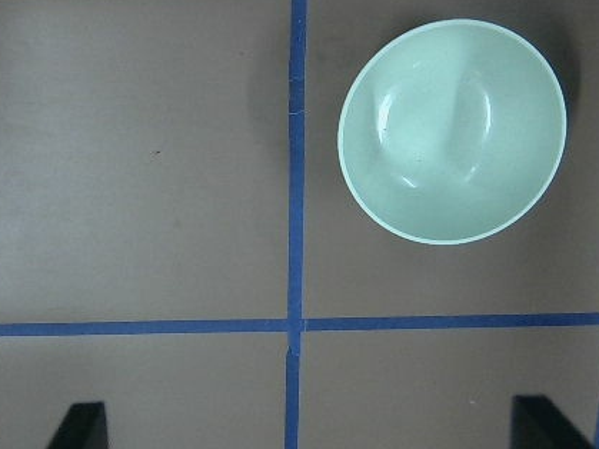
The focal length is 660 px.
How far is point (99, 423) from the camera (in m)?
0.14
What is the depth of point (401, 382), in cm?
49.9
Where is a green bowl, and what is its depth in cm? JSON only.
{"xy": [455, 117], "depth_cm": 44.0}
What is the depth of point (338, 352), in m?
0.49
